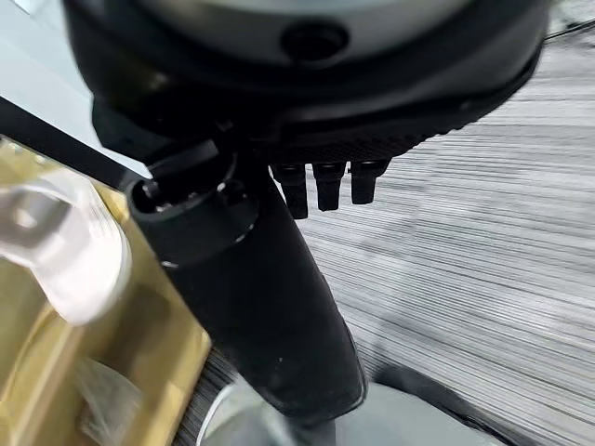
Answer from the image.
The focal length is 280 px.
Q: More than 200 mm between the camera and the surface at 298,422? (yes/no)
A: no
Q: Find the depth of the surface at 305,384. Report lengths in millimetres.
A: It's roughly 107 mm from the lens.
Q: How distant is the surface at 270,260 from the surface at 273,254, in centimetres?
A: That's roughly 0.2 cm.
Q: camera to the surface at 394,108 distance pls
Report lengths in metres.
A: Maybe 0.055 m.
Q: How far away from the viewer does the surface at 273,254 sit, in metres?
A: Approximately 0.071 m.
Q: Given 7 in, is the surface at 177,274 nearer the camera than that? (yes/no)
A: yes
